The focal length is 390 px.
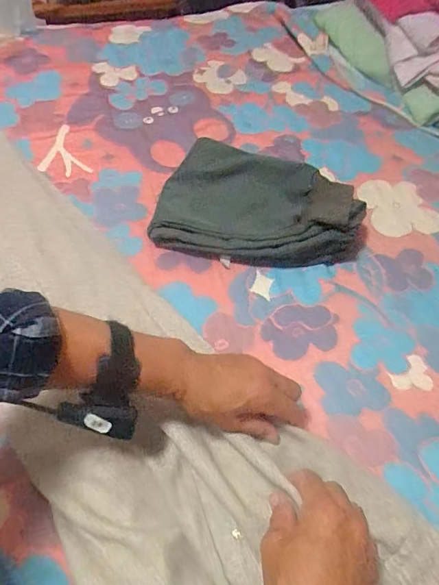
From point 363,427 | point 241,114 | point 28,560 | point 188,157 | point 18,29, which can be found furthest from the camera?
point 18,29

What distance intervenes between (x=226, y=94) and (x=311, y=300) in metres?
0.523

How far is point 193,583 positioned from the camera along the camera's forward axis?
1.195ft

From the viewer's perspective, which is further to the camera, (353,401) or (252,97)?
(252,97)

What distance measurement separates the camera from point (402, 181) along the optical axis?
69.5 centimetres

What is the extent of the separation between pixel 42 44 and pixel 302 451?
95.8 cm

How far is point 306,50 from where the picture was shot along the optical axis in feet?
2.902

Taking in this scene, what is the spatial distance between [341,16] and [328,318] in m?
0.846

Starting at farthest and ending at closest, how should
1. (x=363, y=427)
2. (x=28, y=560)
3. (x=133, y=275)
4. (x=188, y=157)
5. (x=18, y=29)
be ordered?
1. (x=18, y=29)
2. (x=188, y=157)
3. (x=133, y=275)
4. (x=363, y=427)
5. (x=28, y=560)

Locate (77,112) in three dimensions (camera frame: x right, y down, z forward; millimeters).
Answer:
(-277, -351, 756)

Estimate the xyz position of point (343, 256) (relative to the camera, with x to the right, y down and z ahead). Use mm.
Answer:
(189, -55, 592)

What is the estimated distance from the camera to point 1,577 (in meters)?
0.375

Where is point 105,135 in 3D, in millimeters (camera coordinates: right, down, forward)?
(-217, -297, 736)

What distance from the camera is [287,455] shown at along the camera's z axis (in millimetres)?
408

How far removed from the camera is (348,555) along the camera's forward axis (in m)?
0.270

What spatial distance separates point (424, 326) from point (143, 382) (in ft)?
1.326

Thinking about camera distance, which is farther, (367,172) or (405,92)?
(405,92)

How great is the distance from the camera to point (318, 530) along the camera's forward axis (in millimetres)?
276

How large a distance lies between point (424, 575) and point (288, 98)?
0.821 meters

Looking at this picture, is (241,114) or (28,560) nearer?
(28,560)

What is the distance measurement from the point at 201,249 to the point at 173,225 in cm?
5.6

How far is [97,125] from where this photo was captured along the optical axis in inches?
29.40

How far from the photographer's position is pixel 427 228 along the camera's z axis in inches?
25.17
